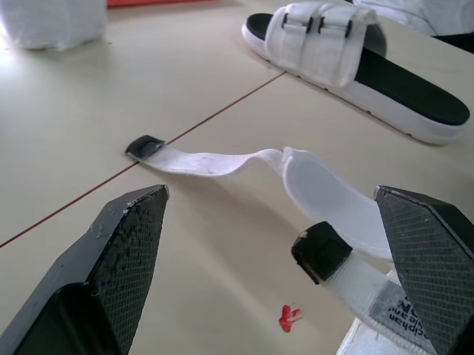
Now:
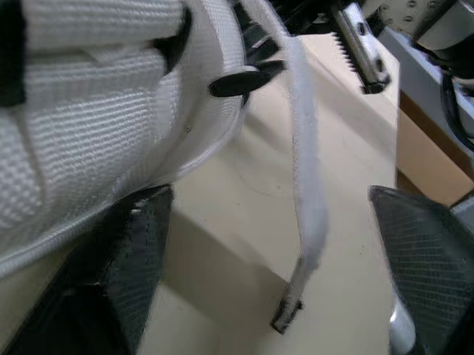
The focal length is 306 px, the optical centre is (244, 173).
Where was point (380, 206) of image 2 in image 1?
on the gripper
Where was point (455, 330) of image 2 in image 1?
on the gripper
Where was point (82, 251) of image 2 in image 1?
on the gripper
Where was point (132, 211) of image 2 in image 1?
on the gripper
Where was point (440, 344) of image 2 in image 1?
on the gripper
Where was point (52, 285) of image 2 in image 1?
on the gripper
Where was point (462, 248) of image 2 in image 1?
on the gripper
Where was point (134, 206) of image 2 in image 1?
on the gripper
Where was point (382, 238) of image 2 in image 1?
on the gripper
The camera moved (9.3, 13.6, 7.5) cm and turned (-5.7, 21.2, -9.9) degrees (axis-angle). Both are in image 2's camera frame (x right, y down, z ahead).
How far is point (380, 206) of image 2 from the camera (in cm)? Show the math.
In image 1: it moves with the camera, so can't triangulate
Depth ≈ 9.3 cm
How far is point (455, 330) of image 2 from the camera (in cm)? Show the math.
In image 1: it moves with the camera, so can't triangulate
Depth ≈ 6.0 cm
